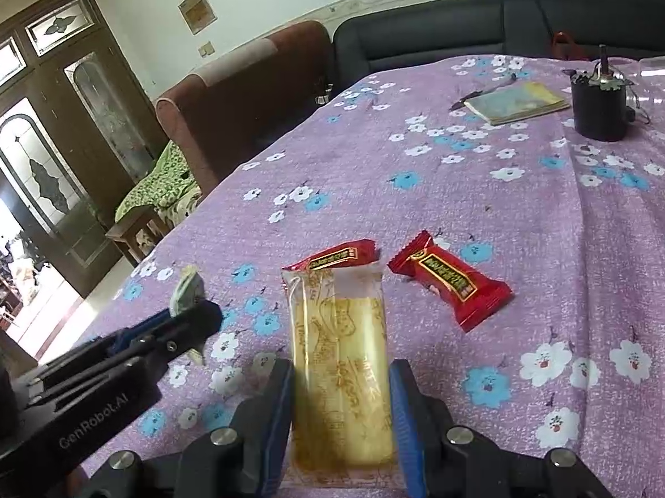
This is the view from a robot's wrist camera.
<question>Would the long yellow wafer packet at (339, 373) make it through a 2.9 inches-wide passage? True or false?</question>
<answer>True.</answer>
